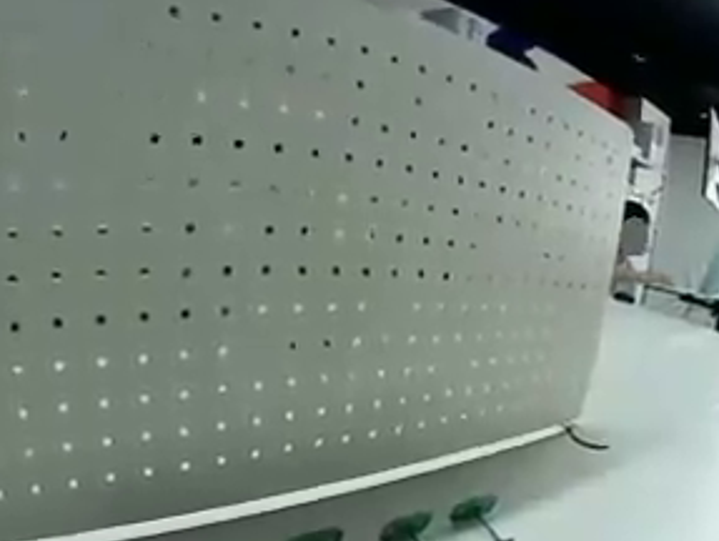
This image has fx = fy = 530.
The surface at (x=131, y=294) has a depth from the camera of 11 inches.
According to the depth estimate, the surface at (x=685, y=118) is 180 inches from the camera.
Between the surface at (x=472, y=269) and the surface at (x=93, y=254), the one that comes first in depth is the surface at (x=93, y=254).
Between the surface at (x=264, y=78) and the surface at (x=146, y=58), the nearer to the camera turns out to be the surface at (x=146, y=58).
